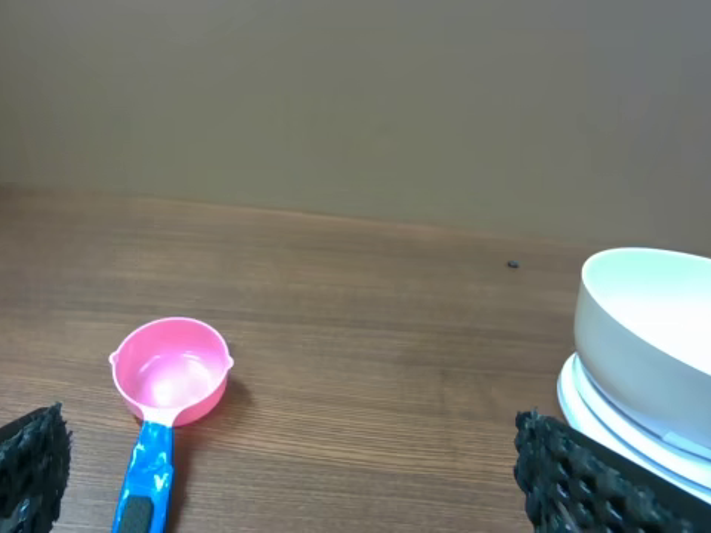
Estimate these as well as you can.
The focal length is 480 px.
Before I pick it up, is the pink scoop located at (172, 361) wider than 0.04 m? Yes.
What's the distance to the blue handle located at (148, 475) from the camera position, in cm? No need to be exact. 25
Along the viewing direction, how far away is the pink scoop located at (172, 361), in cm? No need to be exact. 33
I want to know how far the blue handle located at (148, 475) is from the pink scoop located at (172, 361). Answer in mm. 89
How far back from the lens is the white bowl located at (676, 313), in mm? 358
